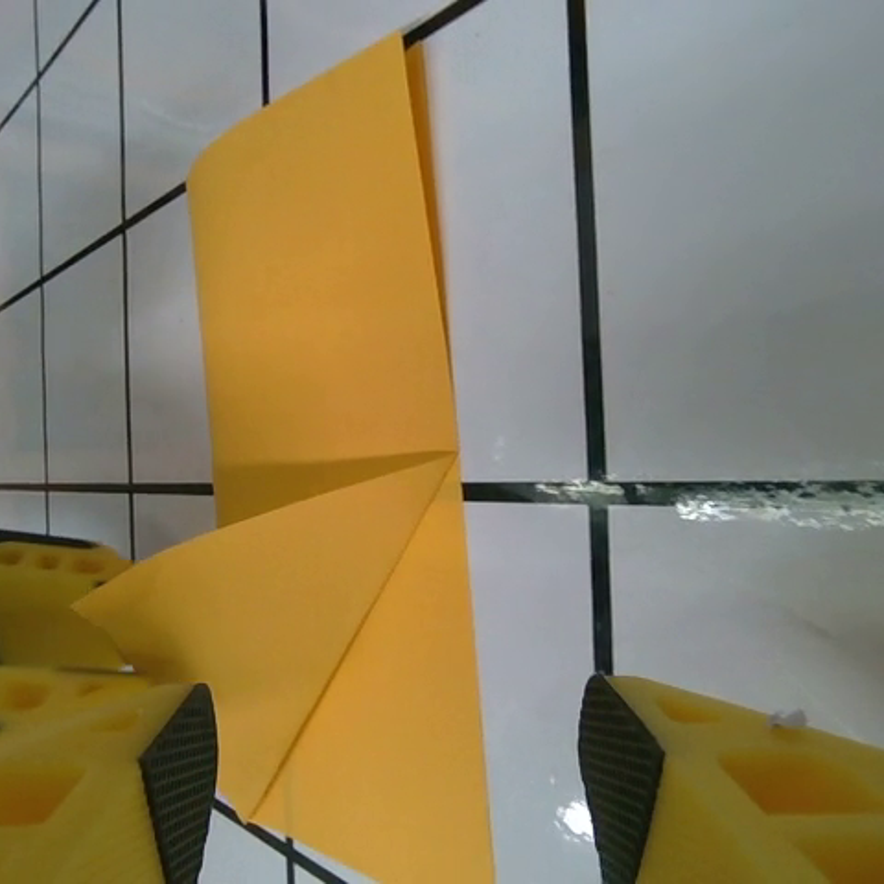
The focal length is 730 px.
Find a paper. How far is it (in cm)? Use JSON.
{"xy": [319, 612], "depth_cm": 17.3}
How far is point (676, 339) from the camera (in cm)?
11.6
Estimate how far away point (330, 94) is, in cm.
18.0
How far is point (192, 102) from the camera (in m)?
0.235
